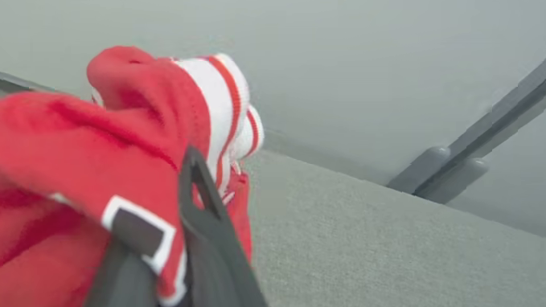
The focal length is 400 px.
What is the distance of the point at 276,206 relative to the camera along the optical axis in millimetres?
385

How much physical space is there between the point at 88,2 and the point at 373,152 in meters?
0.571

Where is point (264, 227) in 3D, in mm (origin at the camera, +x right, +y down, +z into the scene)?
(-9, 66, 362)

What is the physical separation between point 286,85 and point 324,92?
6.2cm

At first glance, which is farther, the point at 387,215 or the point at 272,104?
the point at 272,104

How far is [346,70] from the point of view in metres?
0.652

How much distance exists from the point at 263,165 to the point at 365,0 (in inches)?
11.79

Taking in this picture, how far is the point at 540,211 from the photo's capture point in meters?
0.853

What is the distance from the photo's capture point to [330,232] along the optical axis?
0.388 metres

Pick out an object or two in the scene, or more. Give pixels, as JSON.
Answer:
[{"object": "garment", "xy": [30, 216]}]

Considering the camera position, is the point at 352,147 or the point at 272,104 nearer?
the point at 272,104

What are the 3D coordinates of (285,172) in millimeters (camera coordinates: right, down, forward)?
(12, 20, 424)

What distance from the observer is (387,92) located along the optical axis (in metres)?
0.679

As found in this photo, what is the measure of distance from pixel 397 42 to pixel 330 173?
0.891ft

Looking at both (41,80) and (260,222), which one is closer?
(260,222)

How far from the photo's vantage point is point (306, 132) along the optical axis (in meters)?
0.760

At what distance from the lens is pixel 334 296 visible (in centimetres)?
34.3

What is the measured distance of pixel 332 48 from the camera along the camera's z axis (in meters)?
0.625
